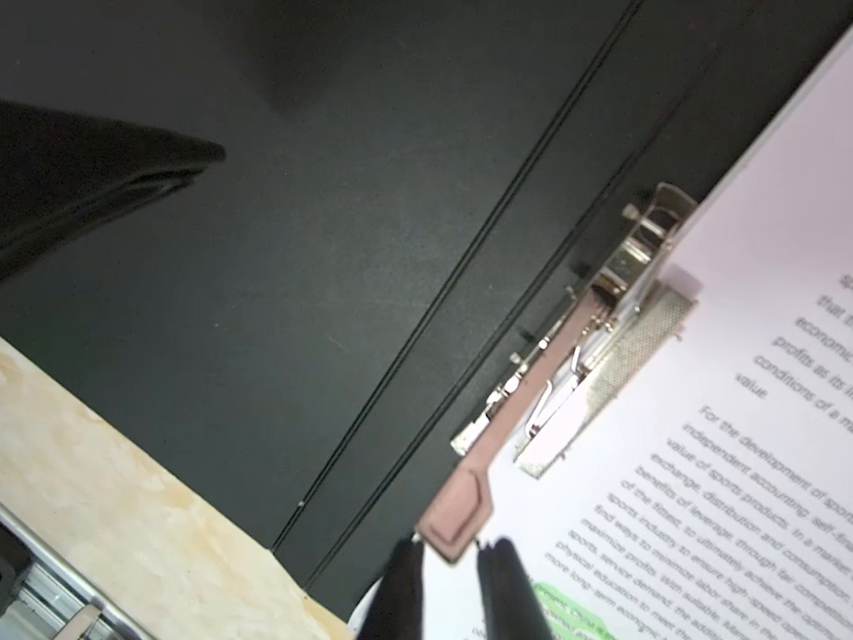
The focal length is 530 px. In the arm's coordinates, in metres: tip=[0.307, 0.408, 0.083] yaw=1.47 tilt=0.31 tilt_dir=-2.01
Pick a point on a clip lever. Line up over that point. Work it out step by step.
Clip lever: pixel (456, 513)
Spot straight below the gripper: (452, 547)
Offset right in the image: about -0.001 m
Offset up in the image: about 0.005 m
Image right, in the arm's axes = (cos(yaw), sin(yaw)) = (cos(1.47), sin(1.47)) = (0.101, 0.995)
Image up, in the arm's axes = (-sin(yaw), cos(yaw)) = (-0.995, 0.101)
Move = offset right * image right + offset up * image up = -0.001 * (0.101, 0.995) + 0.005 * (-0.995, 0.101) = (-0.005, 0.000) m
Target = tip + move = (0.307, 0.408) + (-0.005, 0.000) = (0.302, 0.408) m
Distance to move = sqrt((-0.005)^2 + 0.000^2) = 0.005 m
Already lined up (within 0.02 m)? 0.005 < 0.02, so yes
